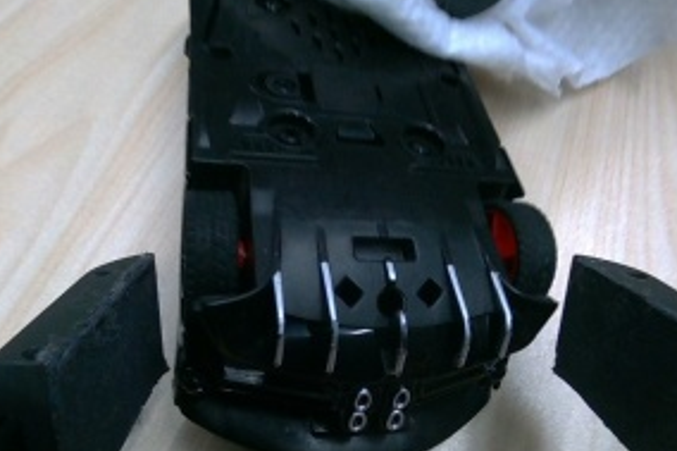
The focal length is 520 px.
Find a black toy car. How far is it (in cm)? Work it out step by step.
Position in the image: (368, 256)
Opposite edges: (184, 211), (546, 222)
Size in the image = √((546 − 184)² + (222 − 211)²) = 362 px
True size ≈ 5.8 cm
Distance from the camera = focal length × true size ÷ size in the image = 520 × 5.8 ÷ 362 = 8.3 cm
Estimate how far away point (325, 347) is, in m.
0.071
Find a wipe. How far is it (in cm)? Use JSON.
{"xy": [587, 15], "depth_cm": 14.5}
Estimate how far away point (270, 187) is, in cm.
7.9
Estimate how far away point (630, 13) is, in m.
0.146
